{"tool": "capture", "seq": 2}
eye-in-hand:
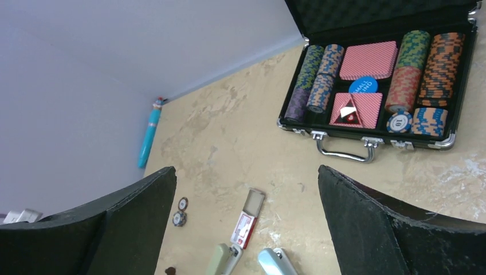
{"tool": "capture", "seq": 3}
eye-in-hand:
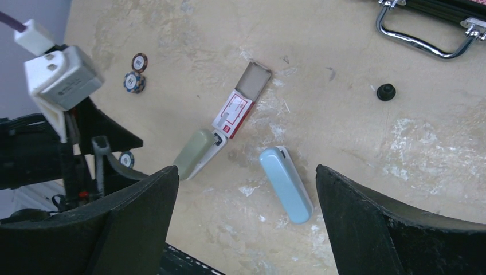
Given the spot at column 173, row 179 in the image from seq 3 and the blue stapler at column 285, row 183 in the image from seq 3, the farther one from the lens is the blue stapler at column 285, row 183 in the image from seq 3.
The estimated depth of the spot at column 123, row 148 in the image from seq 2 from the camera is 91 cm.
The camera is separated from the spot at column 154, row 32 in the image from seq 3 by 47 cm.
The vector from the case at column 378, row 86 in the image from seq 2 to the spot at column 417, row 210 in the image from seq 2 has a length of 42 cm.
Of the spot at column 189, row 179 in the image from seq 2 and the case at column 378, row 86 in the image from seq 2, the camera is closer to the case at column 378, row 86 in the image from seq 2.
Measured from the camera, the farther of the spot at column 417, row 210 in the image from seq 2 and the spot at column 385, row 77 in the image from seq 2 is the spot at column 385, row 77 in the image from seq 2.
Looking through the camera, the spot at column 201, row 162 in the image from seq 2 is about 70 cm away.
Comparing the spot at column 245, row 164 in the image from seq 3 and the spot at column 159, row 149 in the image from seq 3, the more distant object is the spot at column 159, row 149 in the image from seq 3.
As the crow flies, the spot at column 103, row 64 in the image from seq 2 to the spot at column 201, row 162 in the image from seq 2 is 52 cm.
